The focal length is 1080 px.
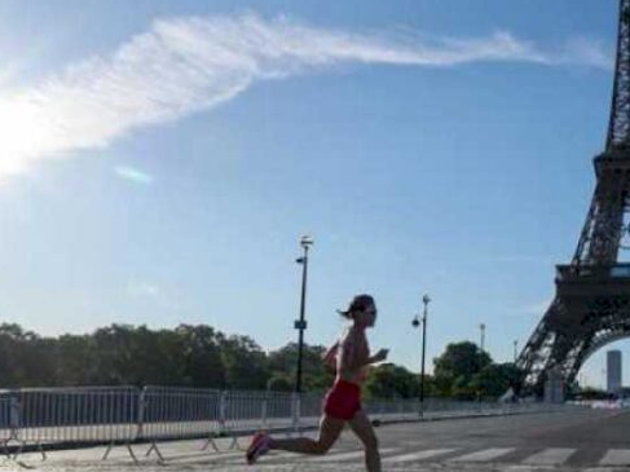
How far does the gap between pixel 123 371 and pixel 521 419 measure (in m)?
41.2

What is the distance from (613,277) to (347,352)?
65.6m

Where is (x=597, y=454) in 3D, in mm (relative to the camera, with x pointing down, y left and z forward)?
(3438, -4425, 16610)

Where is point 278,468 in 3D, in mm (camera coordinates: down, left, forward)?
(2733, 411, 12790)

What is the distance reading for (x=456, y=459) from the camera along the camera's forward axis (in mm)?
15193

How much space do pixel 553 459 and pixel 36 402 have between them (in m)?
8.07

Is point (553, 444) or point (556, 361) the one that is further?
point (556, 361)

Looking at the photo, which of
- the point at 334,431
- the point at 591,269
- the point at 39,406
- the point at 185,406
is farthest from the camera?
the point at 591,269

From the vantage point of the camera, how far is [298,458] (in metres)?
14.9

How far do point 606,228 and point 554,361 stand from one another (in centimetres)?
994

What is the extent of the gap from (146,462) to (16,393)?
10.3 feet

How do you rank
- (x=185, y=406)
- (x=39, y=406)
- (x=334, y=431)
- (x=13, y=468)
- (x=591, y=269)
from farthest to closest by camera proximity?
1. (x=591, y=269)
2. (x=185, y=406)
3. (x=39, y=406)
4. (x=13, y=468)
5. (x=334, y=431)

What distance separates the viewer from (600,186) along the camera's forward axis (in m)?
72.8

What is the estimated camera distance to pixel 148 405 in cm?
1950

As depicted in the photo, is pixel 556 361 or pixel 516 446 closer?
pixel 516 446

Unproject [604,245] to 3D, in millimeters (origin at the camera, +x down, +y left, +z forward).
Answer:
(633, -19771, 71961)

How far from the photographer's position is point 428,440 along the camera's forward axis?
2309 cm

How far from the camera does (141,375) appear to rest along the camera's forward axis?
79.9 m

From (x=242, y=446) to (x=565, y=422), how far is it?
24980mm

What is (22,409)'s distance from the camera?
17.2m

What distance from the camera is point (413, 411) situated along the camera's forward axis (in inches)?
2027

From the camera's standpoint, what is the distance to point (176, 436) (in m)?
20.8

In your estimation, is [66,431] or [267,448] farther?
[66,431]
